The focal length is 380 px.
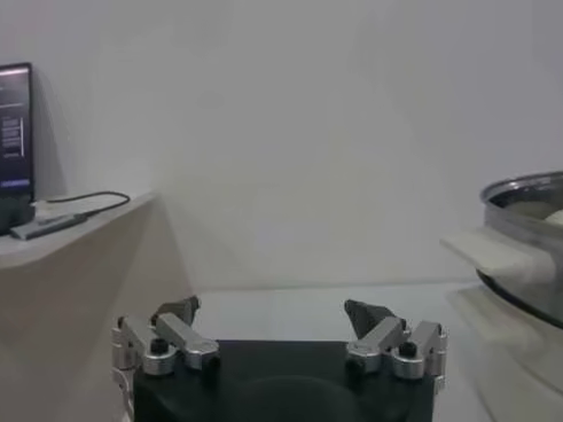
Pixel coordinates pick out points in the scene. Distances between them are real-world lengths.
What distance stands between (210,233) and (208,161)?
0.135m

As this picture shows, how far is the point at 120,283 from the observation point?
738 mm

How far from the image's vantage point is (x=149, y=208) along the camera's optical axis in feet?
2.311

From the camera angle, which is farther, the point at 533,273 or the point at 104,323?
the point at 104,323

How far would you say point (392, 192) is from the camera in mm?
667

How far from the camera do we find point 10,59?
68.0 cm

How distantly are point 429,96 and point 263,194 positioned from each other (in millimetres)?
323

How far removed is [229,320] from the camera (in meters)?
0.608

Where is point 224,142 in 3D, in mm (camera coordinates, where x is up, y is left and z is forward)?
(122, 104, 673)

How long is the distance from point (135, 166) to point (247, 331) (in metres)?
0.366

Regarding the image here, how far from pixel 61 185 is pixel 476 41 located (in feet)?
2.555

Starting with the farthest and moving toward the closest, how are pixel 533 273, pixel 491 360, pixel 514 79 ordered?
1. pixel 514 79
2. pixel 491 360
3. pixel 533 273

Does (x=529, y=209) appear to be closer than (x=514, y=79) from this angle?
Yes

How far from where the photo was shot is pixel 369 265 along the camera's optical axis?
2.269 feet

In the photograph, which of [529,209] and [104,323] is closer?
[529,209]

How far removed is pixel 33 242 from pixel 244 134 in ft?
1.247

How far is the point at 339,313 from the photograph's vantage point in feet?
1.977

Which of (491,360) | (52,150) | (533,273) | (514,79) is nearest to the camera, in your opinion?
(533,273)

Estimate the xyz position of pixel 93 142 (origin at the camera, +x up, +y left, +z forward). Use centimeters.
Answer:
(12.9, 35.6, 69.1)

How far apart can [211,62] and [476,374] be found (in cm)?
60.3

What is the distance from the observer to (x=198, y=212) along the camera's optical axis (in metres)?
0.699

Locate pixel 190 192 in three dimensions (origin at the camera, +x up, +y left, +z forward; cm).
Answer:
(3.5, 16.9, 69.3)

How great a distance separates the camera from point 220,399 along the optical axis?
12.3 cm
